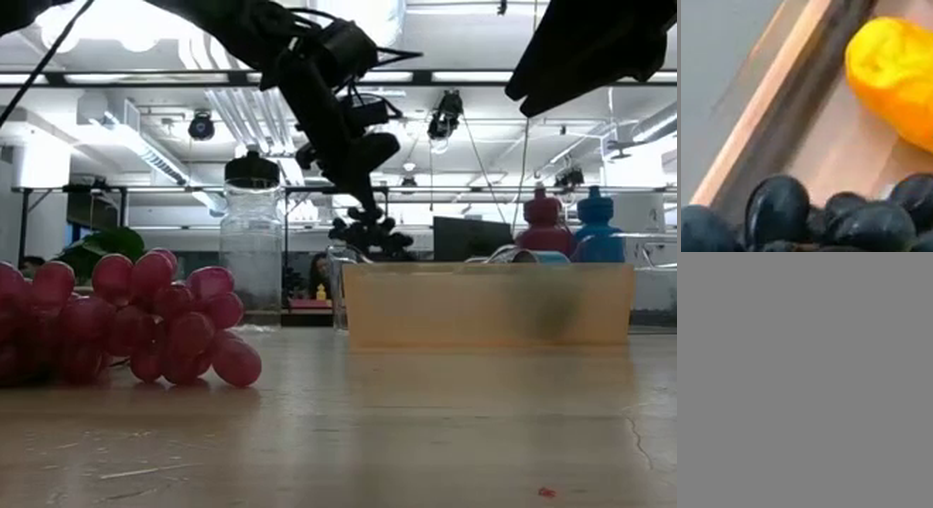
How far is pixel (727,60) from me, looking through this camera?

~57.6 in

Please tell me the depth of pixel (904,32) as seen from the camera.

~11.0 in

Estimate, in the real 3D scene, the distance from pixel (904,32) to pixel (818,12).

~3.1 in

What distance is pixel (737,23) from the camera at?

~60.0 in

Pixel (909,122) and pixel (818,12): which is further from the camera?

Pixel (818,12)

